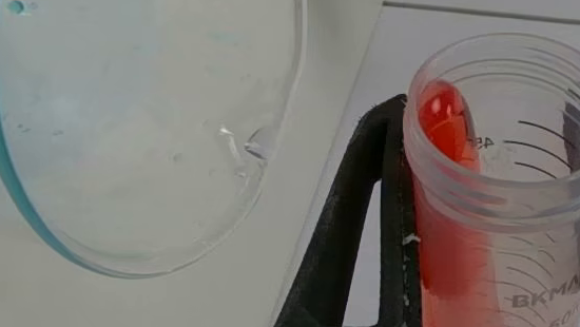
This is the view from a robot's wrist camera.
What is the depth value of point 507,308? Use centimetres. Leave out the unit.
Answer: 10.7
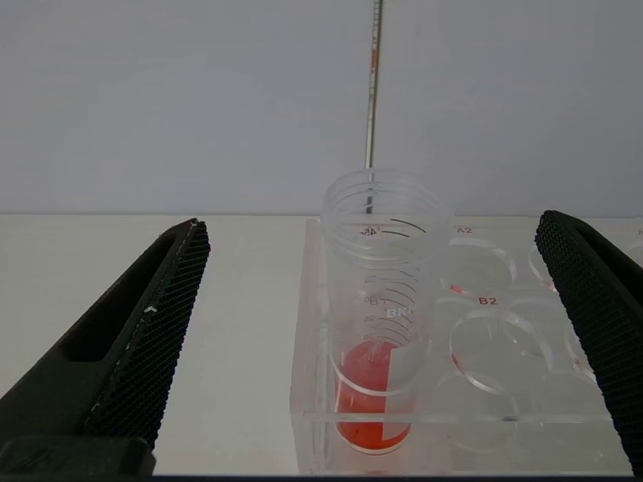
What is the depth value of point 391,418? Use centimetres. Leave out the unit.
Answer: 11.9
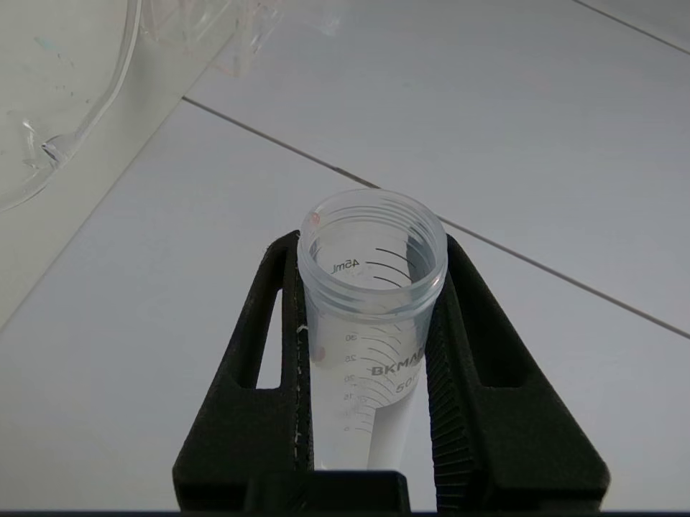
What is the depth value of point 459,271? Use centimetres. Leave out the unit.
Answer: 14.8
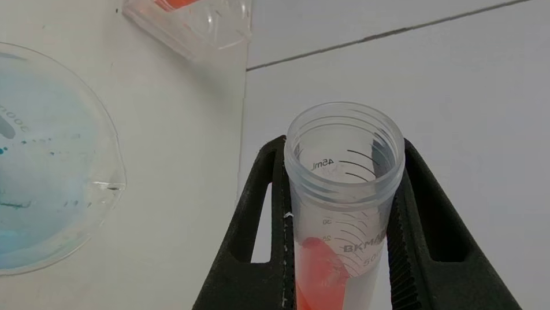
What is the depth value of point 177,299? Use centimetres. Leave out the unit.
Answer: 32.5
